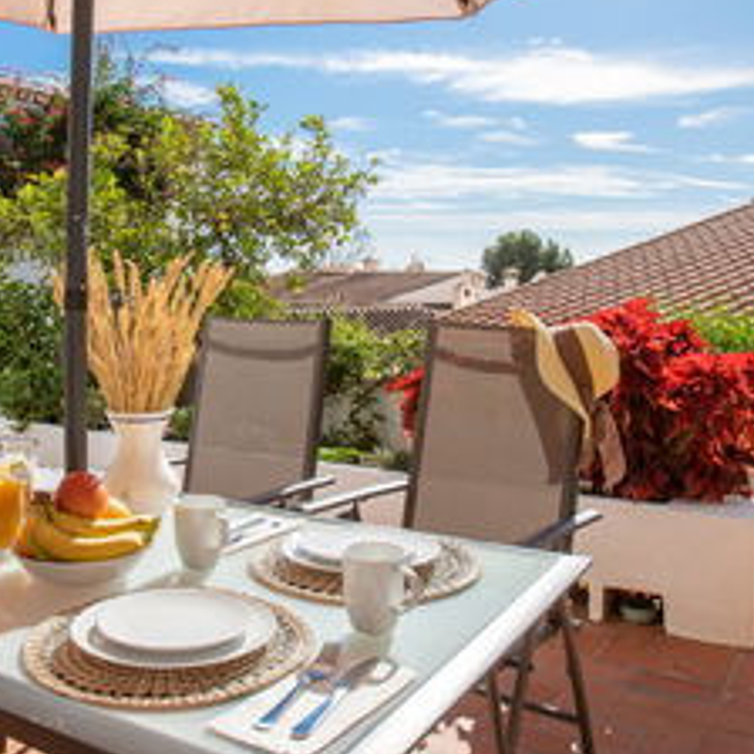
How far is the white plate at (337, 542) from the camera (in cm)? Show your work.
Edge pixels: (280, 545), (439, 556)
True size parallel to the image plane ≈ 28.9 cm
Size in the image = √((439 - 280)² + (556 - 545)²) = 159 px
Focal length ≈ 900 px
Depth = focal length × true size / size in the image = 900 × 28.9 / 159 = 163.6 cm
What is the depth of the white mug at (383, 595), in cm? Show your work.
Edge pixels: (376, 539), (376, 639)
True size parallel to the image plane ≈ 13.9 cm
Size in the image = 639 - 539 = 100 px
Depth = focal length × true size / size in the image = 900 × 13.9 / 100 = 125.1 cm
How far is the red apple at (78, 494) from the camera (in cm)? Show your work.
Edge pixels: (53, 495), (109, 495)
True size parallel to the image plane ≈ 8.8 cm
Size in the image = 109 - 53 = 56 px
Depth = focal length × true size / size in the image = 900 × 8.8 / 56 = 141.4 cm
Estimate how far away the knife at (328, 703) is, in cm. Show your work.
Edge pixels: (289, 738), (373, 657)
True size parallel to the image plane ≈ 14.2 cm
Size in the image = √((373 - 289)² + (738 - 657)²) = 117 px
Depth = focal length × true size / size in the image = 900 × 14.2 / 117 = 109.2 cm
